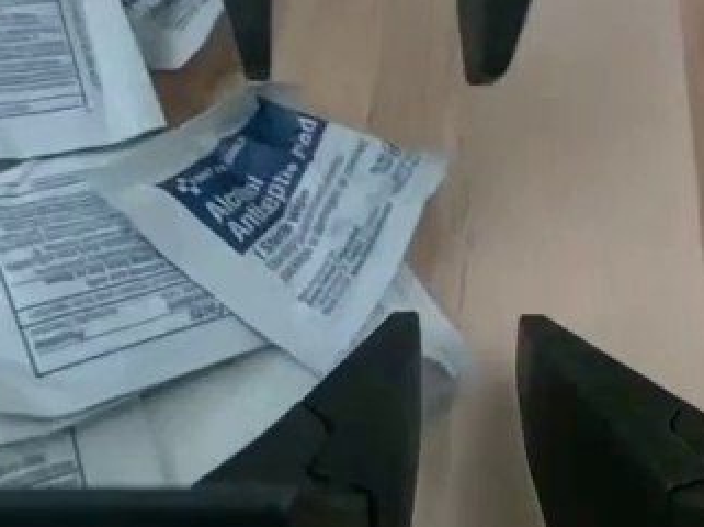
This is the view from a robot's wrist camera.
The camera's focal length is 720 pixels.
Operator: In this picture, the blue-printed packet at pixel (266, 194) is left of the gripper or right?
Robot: Left.
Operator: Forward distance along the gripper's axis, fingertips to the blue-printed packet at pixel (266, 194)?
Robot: 2.3 centimeters.
